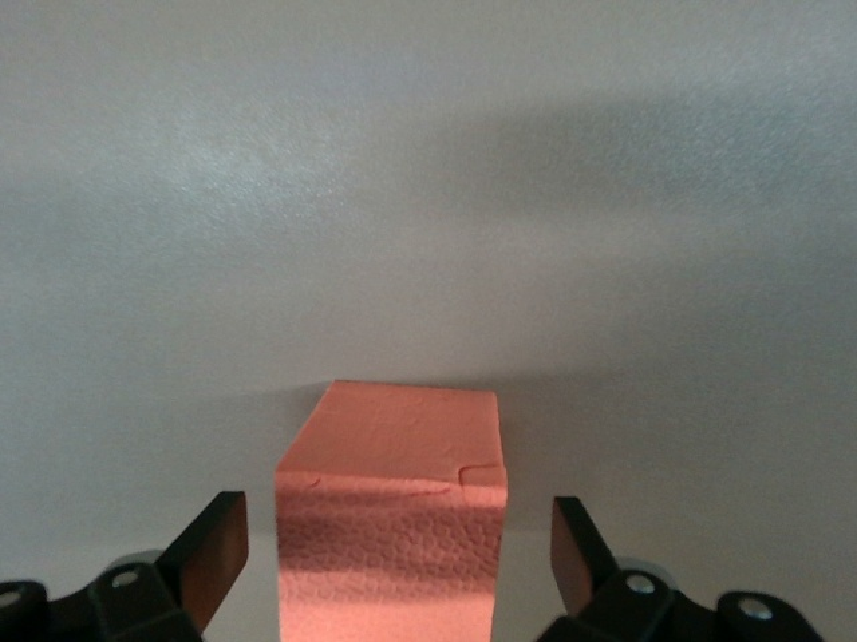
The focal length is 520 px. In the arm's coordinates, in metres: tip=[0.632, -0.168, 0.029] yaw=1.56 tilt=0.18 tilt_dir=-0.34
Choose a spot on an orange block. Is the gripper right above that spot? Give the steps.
Orange block: at (391, 480)
Spot straight below the gripper: (400, 522)
Error right in the picture ≈ 0.002 m
Error up in the picture ≈ 0.031 m
Picture right, in the arm's axes = (cos(yaw), sin(yaw)) = (cos(1.56), sin(1.56)) = (0.011, 1.000)
Picture up, in the arm's axes = (-sin(yaw), cos(yaw)) = (-1.000, 0.011)
Move = error right × picture right + error up × picture up = 0.002 × (0.011, 1.000) + 0.031 × (-1.000, 0.011) = (-0.031, 0.002) m
Goal = tip + move = (0.632, -0.168) + (-0.031, 0.002) = (0.601, -0.166) m
Distance to move = √((-0.031)² + 0.002²) = 0.031 m
Lined up (within 0.02 m)? 0.031 ≥ 0.02, so no
